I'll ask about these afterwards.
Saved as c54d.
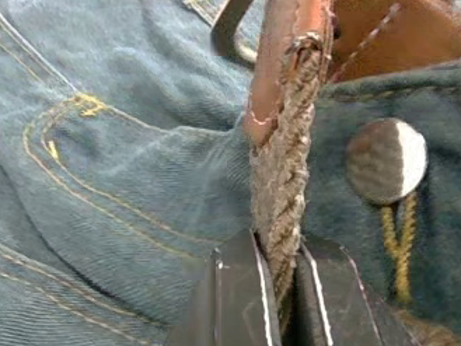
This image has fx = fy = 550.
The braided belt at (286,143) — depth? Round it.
About 8 cm.
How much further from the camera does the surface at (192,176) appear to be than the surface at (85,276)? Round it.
About 3 cm.
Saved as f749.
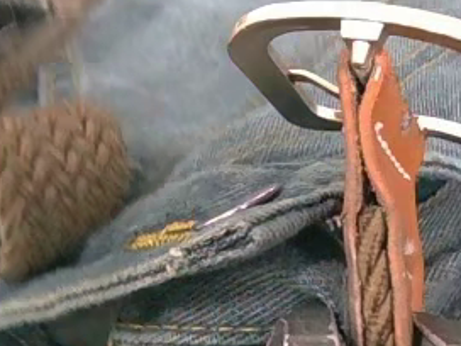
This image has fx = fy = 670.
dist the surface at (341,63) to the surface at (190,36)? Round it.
About 14 cm.
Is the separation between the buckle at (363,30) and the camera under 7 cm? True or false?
False.
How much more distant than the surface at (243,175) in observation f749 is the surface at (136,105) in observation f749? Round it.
About 7 cm.
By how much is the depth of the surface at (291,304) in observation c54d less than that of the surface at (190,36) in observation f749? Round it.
16 cm.
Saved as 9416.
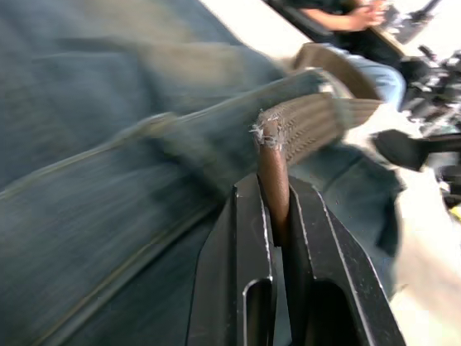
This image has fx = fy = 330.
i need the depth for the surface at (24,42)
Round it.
About 15 cm.
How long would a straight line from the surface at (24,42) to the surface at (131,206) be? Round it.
About 10 cm.
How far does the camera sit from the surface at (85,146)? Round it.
About 13 cm.
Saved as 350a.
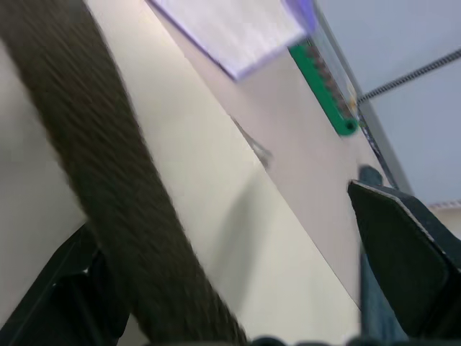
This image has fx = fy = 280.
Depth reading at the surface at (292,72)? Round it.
About 29 cm.
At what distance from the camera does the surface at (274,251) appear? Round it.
About 15 cm.
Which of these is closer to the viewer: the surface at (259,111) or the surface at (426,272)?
The surface at (426,272).
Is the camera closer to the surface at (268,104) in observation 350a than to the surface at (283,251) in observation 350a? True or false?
False.
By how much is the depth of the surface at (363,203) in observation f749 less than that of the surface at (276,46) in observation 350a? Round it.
7 cm.
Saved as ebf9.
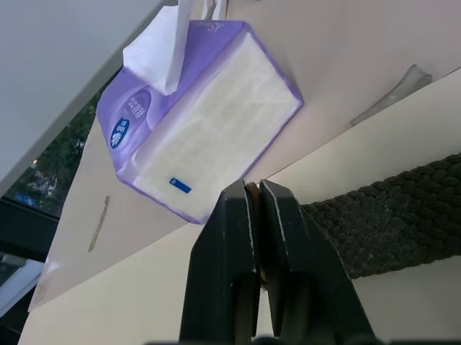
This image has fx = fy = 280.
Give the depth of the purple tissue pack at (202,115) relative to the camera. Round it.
About 13 cm.
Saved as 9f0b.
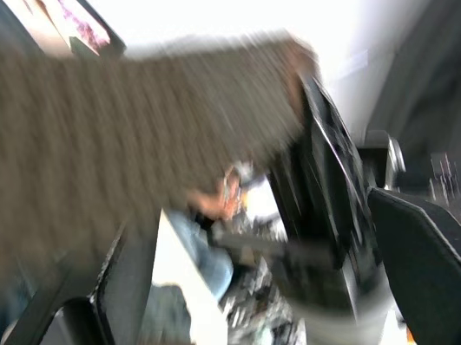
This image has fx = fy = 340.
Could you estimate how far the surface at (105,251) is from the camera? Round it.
About 7 cm.
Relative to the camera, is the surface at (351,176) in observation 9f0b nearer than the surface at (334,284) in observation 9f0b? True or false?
True.
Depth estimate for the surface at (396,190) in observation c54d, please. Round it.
About 11 cm.
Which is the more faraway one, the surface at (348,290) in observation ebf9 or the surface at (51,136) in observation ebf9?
The surface at (51,136) in observation ebf9.
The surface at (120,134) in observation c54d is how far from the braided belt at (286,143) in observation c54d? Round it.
About 12 cm.
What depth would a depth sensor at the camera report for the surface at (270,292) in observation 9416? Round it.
About 6 cm.
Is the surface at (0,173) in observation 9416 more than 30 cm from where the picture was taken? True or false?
False.
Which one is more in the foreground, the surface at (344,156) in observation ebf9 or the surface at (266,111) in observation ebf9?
The surface at (344,156) in observation ebf9.
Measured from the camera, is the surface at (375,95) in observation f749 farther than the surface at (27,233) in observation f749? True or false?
False.
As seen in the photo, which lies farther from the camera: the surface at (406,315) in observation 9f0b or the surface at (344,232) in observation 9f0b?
The surface at (344,232) in observation 9f0b.
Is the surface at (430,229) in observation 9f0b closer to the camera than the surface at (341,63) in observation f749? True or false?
True.
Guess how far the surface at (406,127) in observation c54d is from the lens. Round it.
About 11 cm.
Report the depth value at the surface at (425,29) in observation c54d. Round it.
About 12 cm.
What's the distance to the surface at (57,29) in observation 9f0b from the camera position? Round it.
About 62 cm.
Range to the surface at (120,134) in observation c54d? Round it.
About 20 cm.
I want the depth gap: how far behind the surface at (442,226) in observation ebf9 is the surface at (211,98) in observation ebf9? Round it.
About 4 cm.
